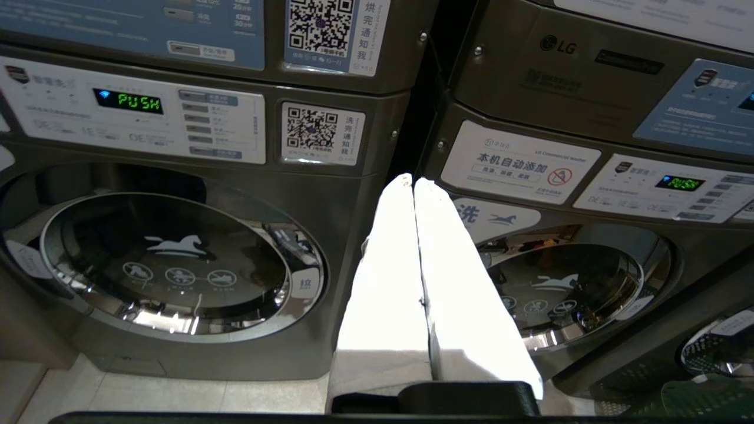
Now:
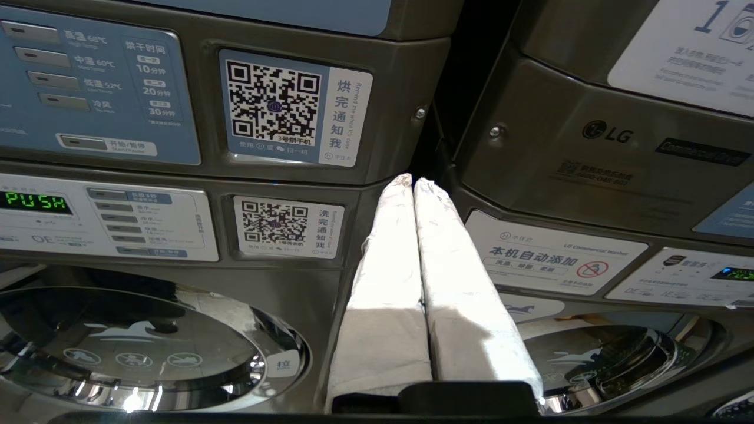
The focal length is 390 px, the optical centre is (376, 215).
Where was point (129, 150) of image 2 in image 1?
[215, 56]
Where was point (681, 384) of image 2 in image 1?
[651, 317]
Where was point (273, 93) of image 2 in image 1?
[320, 12]
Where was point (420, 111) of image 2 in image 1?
[423, 34]
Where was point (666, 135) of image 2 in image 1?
[601, 47]
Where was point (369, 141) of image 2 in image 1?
[386, 54]
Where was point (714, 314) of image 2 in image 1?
[668, 231]
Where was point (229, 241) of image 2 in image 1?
[275, 145]
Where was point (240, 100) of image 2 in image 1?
[297, 17]
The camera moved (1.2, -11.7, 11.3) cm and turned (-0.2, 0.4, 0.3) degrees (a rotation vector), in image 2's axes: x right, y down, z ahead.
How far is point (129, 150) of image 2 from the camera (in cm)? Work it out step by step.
Same point in image 1: (215, 56)
Lens distortion: small
Corrected for the turn = (215, 56) rotated by (0.2, -0.4, -0.3) degrees = (211, 55)
Disparity in y = 55 − 150 = -95 px
Pixels from centre = 55 − 215 = -160 px
Depth = (focal length × move down − pixels from centre × move ahead) ÷ disparity = (390 × (-11.7) − (-160) × 11.3) ÷ (-95) = (-4563 − (-1808)) ÷ (-95) = -2755 ÷ (-95) = 29.0 cm
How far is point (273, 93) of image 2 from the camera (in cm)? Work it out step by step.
Same point in image 1: (320, 12)
Lens distortion: small
Corrected for the turn = (320, 12) rotated by (0.2, -0.4, -0.3) degrees = (316, 10)
Disparity in y = 10 − 93 = -83 px
Pixels from centre = 10 − 215 = -205 px
Depth = (focal length × move down − pixels from centre × move ahead) ÷ disparity = (390 × (-11.7) − (-205) × 11.3) ÷ (-83) = (-4563 − (-2316.5)) ÷ (-83) = -2246.5 ÷ (-83) = 27.1 cm
